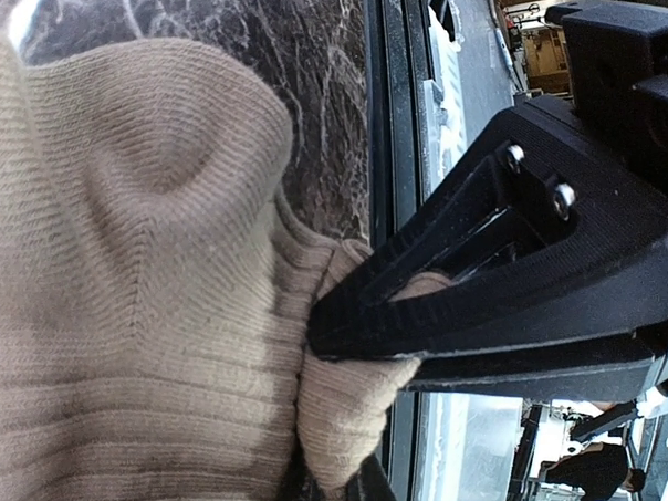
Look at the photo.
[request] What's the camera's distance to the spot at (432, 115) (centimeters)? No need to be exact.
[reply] Looks like 18 centimeters.
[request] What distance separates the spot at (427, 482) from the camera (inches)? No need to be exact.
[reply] It's roughly 7 inches from the lens.
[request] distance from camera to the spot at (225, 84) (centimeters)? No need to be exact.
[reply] The camera is 7 centimeters from the spot at (225, 84).
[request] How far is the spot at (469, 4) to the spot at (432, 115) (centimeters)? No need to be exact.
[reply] They're about 26 centimeters apart.
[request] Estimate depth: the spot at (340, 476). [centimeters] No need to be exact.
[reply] 7 centimeters, roughly.
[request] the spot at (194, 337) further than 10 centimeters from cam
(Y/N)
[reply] N
